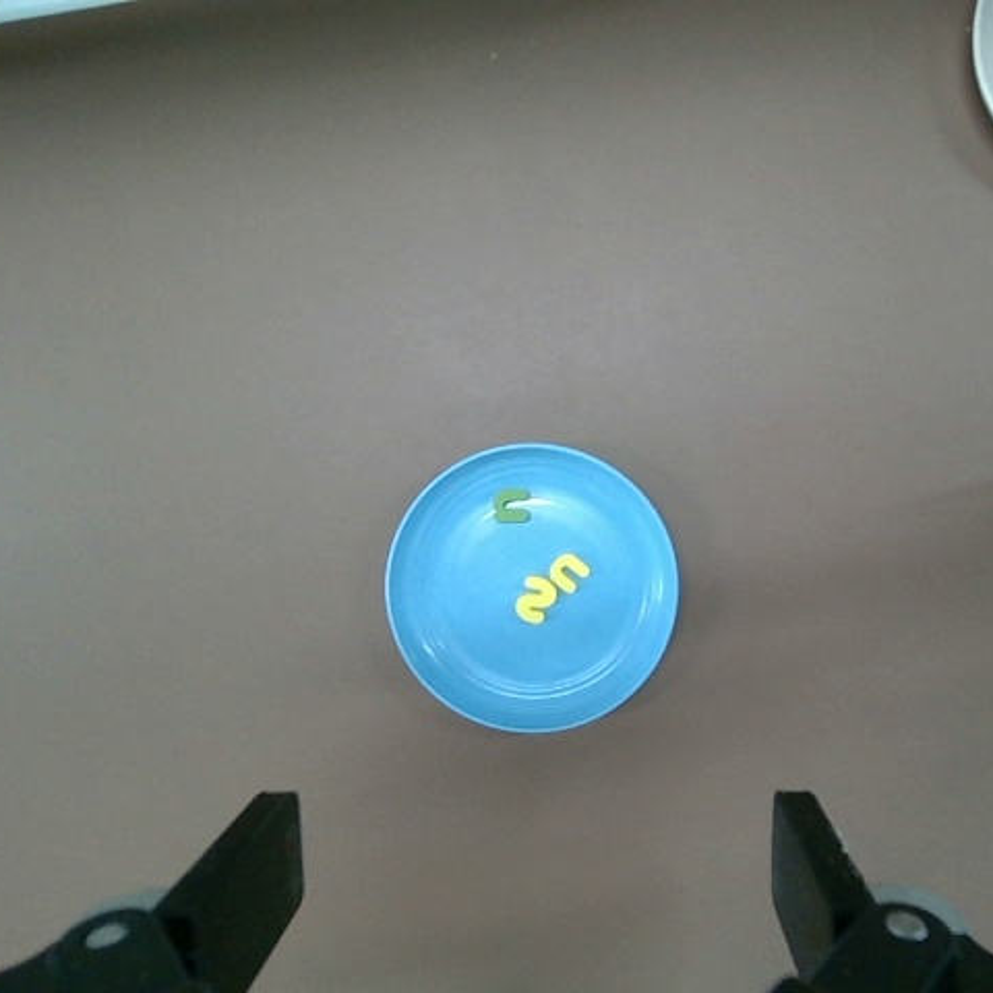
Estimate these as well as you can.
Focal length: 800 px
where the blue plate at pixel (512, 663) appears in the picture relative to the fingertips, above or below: above
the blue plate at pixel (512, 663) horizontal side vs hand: left
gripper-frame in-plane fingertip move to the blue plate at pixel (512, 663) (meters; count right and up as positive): [-0.045, -0.082]
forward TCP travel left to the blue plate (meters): 0.390
